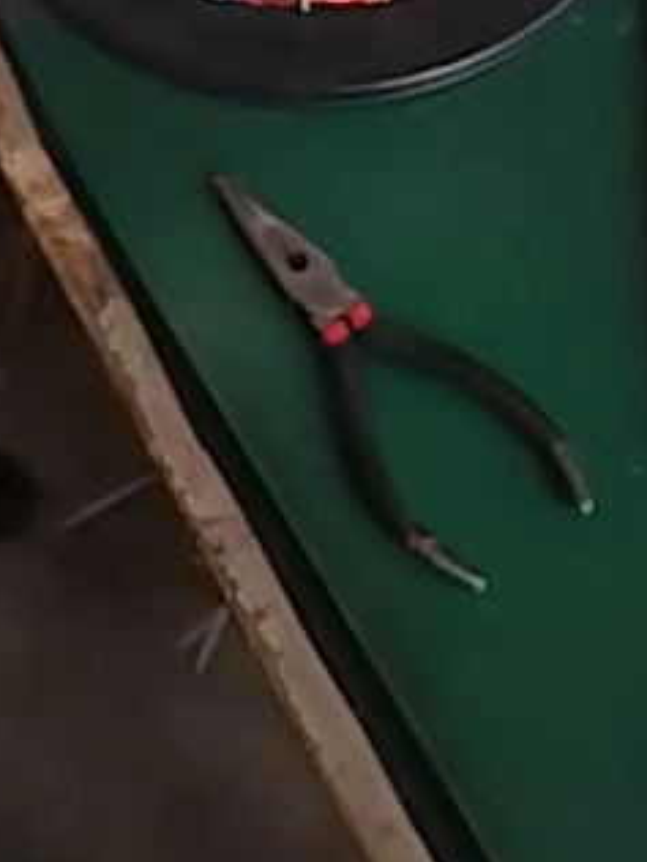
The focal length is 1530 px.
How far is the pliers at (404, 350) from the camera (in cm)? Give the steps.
Opposite edges: (269, 208), (580, 515)
True size parallel to the image plane: about 11.3 cm
Size in the image = sqrt((580 - 269)^2 + (515 - 208)^2) = 437 px
Distance = focal length * true size / size in the image = 1530 * 11.3 / 437 = 39.6 cm
